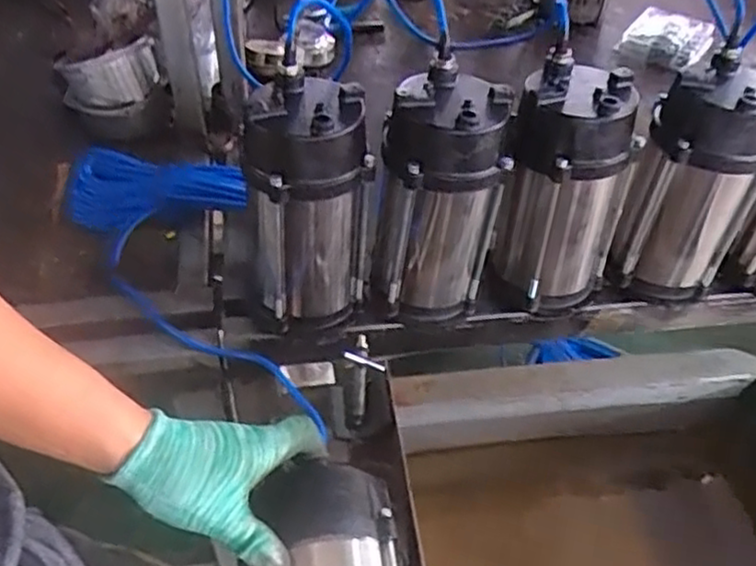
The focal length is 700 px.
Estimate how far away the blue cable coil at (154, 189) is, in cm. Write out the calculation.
Edges: (67, 182), (245, 207)
True size ≈ 22.9 cm
Apparent size = √((245 - 67)² + (207 - 182)²) = 180 px
Depth = focal length · true size / apparent size = 700 · 22.9 / 180 = 89.1 cm
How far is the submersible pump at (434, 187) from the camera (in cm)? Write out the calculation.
Edges: (453, 54), (432, 320)
True size ≈ 27.9 cm
Apparent size = √((453 - 432)² + (320 - 54)²) = 267 px
Depth = focal length · true size / apparent size = 700 · 27.9 / 267 = 73.1 cm
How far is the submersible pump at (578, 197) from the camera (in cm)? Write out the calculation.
Edges: (596, 67), (532, 311)
True size ≈ 27.9 cm
Apparent size = √((596 - 532)² + (311 - 67)²) = 252 px
Depth = focal length · true size / apparent size = 700 · 27.9 / 252 = 77.5 cm
